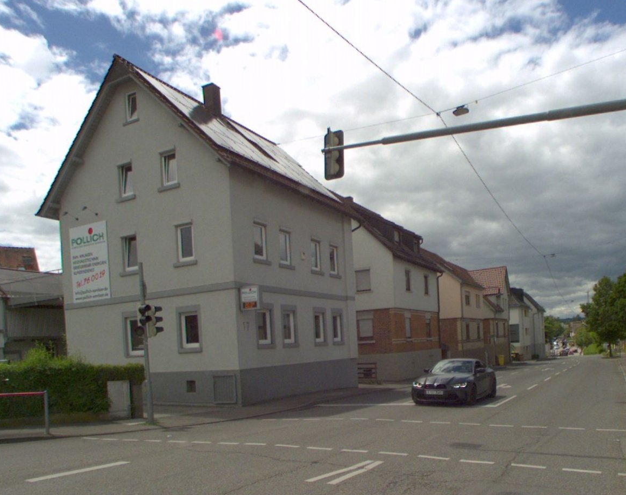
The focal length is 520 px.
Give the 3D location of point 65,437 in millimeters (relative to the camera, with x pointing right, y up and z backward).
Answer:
(-5759, -4340, -11957)

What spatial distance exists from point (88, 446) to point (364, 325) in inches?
899

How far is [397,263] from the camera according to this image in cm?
3188

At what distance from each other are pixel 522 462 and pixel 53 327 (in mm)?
25629

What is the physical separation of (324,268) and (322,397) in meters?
6.87

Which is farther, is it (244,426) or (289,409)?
(289,409)

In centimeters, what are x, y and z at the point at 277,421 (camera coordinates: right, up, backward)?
(-92, -440, -1304)

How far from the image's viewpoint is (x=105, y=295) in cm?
2154

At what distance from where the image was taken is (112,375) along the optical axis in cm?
1463

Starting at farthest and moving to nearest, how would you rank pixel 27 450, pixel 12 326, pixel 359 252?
pixel 359 252
pixel 12 326
pixel 27 450

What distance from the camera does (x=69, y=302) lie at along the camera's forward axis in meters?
22.5

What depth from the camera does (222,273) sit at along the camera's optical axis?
18.6 metres

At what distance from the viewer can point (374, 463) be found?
6.91 meters

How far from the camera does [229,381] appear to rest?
17810 millimetres

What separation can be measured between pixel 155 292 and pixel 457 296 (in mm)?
30147

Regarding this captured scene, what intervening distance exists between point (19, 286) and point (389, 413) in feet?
61.7

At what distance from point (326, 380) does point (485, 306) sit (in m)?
37.6

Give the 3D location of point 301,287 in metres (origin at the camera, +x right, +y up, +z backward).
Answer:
(-0.46, -1.66, -21.92)

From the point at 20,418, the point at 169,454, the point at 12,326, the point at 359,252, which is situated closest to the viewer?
the point at 169,454

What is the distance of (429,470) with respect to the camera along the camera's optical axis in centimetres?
639

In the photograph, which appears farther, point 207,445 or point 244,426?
point 244,426

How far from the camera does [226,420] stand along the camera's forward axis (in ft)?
46.6
